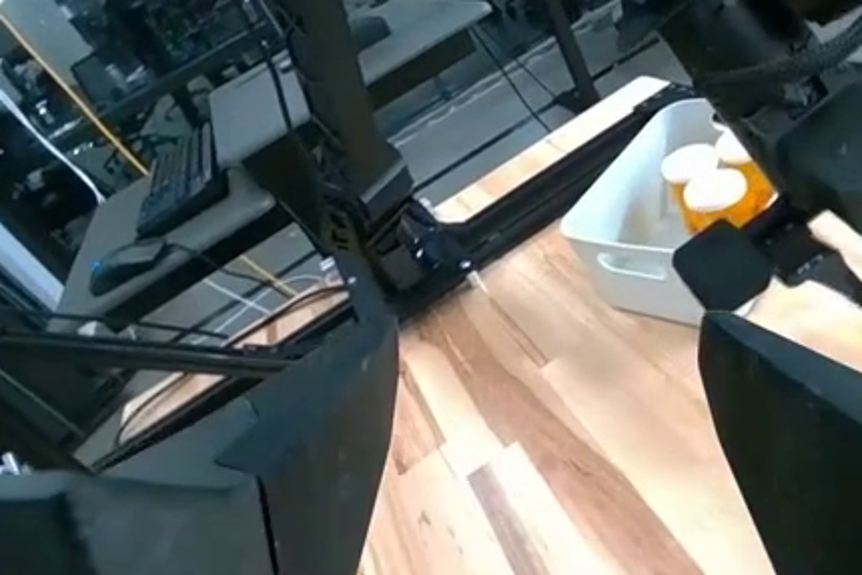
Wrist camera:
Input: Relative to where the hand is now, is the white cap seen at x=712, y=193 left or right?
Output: right
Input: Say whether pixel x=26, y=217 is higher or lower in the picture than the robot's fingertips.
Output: higher
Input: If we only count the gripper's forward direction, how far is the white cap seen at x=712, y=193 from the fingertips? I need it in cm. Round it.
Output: 37cm
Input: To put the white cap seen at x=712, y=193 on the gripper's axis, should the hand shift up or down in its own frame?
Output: down
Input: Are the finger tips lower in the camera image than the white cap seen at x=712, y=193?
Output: yes
